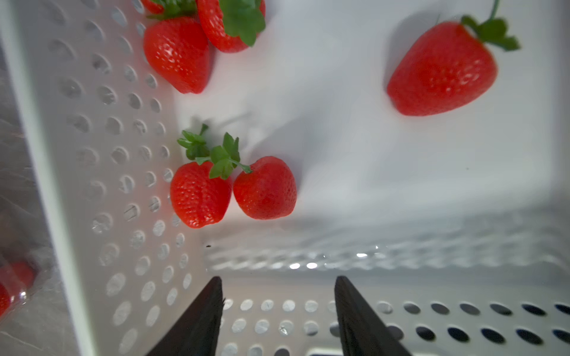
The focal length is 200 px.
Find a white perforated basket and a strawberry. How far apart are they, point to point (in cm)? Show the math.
White perforated basket: pixel (430, 211), depth ≈ 13.1 cm
Strawberry: pixel (446, 71), depth ≈ 9.3 cm
Difference across the image ≈ 7.1 cm
Depth difference = 13.1 - 9.3 = 3.8 cm
Total distance = √(difference across the image² + depth difference²) = √(7.1² + 3.8²) = 8.1 cm
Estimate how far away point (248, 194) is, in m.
0.121
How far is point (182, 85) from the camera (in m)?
0.132
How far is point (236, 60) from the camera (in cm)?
14.1
